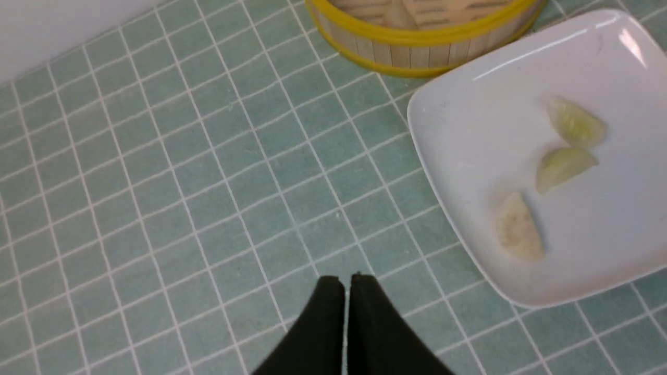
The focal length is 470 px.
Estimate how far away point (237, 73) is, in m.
0.514
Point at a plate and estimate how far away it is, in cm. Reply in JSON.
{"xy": [469, 104], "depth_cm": 45.0}
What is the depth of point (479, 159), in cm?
43.6
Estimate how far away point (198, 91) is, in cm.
51.6
